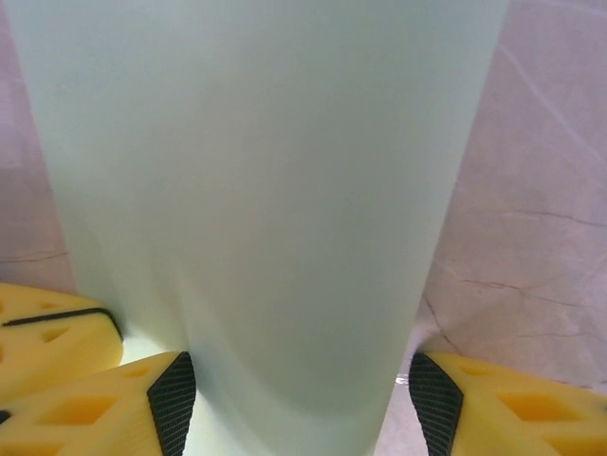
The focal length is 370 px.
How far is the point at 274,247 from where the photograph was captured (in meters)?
0.073

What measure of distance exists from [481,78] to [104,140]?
7.1cm

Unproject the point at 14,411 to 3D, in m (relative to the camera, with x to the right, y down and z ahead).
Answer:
(-0.049, 0.032, 0.064)

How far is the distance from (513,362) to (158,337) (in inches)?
3.43

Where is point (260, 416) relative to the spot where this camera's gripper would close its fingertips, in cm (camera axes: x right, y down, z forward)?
(-1.1, 1.3, 0.2)

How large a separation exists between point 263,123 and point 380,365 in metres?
0.059

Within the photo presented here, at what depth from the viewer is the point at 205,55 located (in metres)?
0.060

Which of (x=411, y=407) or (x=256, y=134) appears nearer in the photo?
(x=256, y=134)

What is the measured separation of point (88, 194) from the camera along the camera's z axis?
0.084m

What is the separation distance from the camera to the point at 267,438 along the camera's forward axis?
3.90 inches

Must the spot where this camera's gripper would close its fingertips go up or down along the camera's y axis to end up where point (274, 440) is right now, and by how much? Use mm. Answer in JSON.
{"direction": "down", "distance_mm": 21}

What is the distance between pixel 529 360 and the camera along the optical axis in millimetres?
84

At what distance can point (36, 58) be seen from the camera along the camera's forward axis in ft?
0.241

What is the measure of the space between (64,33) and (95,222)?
0.040 meters

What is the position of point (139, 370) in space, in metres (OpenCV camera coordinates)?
(-0.034, 0.030, 0.079)

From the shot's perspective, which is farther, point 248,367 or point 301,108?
point 248,367

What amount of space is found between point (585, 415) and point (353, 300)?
0.042m

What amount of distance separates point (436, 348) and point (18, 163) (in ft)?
0.353

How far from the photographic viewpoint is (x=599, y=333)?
0.077 m

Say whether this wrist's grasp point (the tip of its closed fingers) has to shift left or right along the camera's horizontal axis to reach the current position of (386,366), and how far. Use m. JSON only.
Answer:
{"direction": "right", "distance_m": 0.019}

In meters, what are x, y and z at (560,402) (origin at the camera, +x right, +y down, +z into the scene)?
(0.045, 0.030, 0.064)

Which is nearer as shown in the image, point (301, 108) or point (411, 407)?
point (301, 108)

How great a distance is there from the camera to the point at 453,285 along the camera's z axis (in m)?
0.079

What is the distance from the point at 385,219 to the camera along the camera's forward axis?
0.068m

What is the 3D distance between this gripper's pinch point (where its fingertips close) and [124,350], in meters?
0.055
